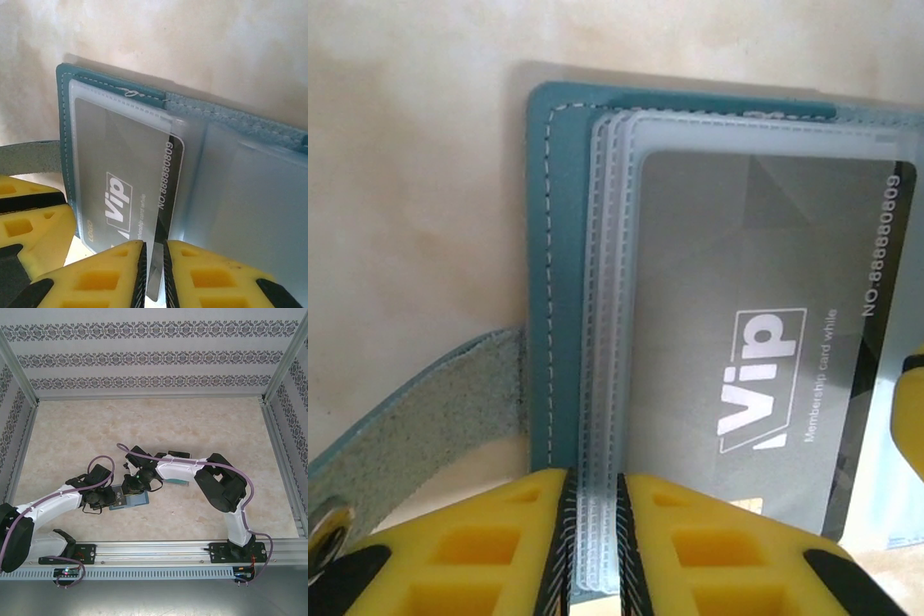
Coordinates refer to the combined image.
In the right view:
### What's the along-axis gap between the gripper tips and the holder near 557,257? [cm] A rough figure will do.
1 cm

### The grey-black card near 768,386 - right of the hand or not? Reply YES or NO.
YES

